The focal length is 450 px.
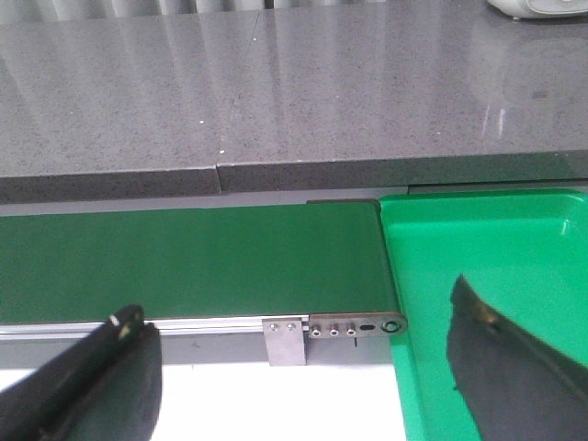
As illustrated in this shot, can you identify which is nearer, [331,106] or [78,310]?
[78,310]

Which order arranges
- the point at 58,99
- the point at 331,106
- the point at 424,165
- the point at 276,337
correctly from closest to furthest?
the point at 276,337
the point at 424,165
the point at 331,106
the point at 58,99

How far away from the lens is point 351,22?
2.958ft

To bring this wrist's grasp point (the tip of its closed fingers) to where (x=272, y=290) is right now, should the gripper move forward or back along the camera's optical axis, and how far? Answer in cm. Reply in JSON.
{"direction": "forward", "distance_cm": 28.6}

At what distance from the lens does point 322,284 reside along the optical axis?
0.404 m

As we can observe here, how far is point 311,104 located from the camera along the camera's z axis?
62.9 centimetres

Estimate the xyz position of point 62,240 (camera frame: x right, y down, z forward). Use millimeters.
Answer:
(-237, 31, 472)

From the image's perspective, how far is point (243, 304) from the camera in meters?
0.392

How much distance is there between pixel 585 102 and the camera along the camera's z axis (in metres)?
0.580

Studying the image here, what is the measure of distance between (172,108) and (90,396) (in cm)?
60.2

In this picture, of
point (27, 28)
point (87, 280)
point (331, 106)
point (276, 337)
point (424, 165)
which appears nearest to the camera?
point (276, 337)

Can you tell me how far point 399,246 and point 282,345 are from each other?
7.96 inches

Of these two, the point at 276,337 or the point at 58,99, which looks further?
the point at 58,99

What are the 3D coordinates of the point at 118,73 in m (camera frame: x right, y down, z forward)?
(-0.288, -0.227, 0.760)

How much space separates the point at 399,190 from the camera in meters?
0.547

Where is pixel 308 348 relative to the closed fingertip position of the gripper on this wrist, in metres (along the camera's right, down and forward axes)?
(0.014, 0.102, 0.320)

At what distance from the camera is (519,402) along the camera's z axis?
3.29 inches

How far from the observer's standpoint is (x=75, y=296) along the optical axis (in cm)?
41.3

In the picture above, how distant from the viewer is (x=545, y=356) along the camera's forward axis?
83mm

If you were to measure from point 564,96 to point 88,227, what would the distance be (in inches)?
23.93

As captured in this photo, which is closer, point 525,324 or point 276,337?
point 276,337

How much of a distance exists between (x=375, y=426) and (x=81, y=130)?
509 mm

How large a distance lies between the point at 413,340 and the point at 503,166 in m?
0.224

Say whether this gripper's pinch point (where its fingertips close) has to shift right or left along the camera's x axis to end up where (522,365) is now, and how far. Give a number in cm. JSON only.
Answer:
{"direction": "right", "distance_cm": 3.9}

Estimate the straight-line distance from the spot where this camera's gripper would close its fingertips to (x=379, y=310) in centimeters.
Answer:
27.6

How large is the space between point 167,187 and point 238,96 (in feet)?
0.668

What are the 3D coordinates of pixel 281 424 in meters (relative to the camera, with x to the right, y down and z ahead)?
(-0.008, 0.180, 0.382)
